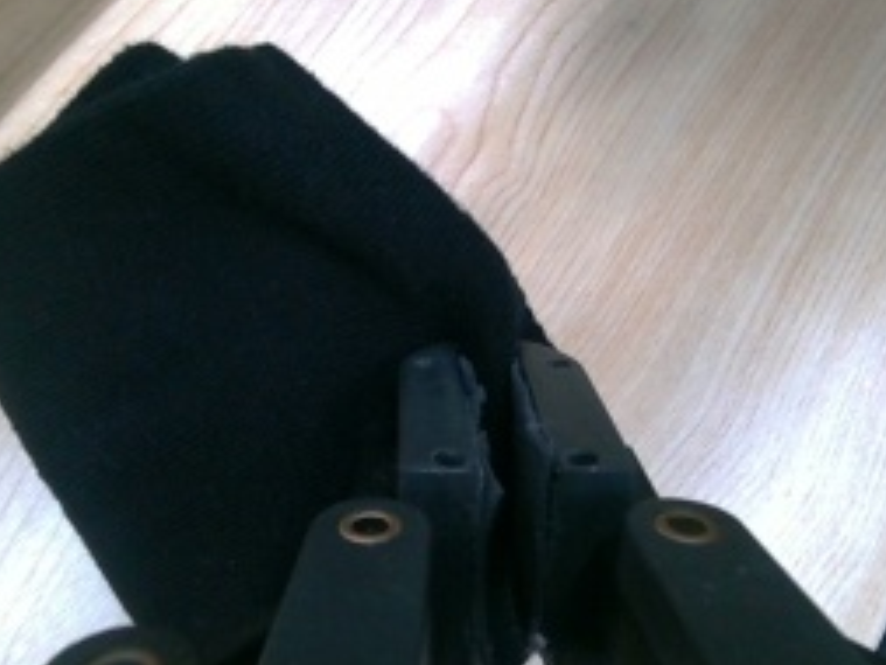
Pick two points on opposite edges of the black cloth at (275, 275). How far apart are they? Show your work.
Actual span: about 6.3 cm
Edge pixels: (35, 461), (415, 168)
Span in the image = sqrt((415 - 35)^2 + (461 - 168)^2) = 480 px
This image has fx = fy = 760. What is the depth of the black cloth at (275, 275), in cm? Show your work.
Distance = focal length * actual span / span in the image = 760 * 6.3 / 480 = 10.0 cm
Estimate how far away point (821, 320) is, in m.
0.159
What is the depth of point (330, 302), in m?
0.101
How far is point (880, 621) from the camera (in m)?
0.150
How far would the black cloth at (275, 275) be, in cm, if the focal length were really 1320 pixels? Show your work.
Distance = focal length * actual span / span in the image = 1320 * 6.3 / 480 = 17.3 cm
